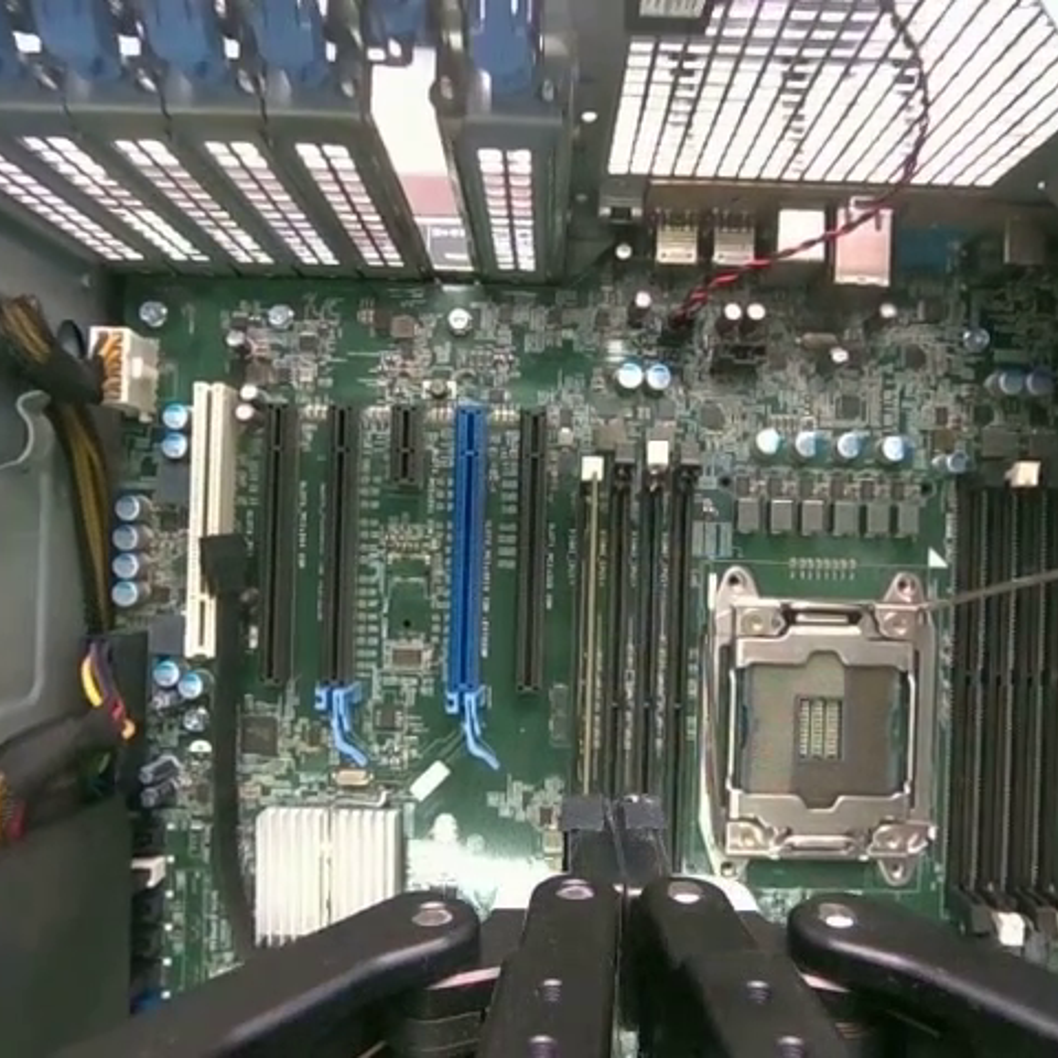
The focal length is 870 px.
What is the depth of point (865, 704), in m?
0.28
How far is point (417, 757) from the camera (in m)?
0.28
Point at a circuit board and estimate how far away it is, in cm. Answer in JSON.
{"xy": [574, 384], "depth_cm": 28.3}
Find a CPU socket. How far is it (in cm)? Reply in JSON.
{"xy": [818, 715], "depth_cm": 28.0}
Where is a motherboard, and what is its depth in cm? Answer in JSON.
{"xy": [578, 538], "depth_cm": 28.1}
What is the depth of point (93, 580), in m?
0.27
